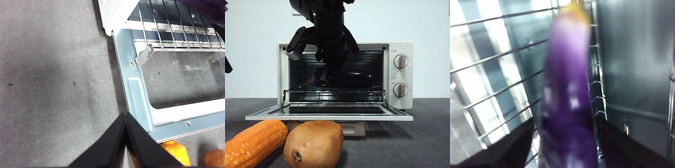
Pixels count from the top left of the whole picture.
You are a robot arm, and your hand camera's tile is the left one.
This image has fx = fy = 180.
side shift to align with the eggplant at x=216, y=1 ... 12.1 cm to the right
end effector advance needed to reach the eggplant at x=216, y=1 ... 15.3 cm
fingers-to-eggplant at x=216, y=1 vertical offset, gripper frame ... 8.0 cm up
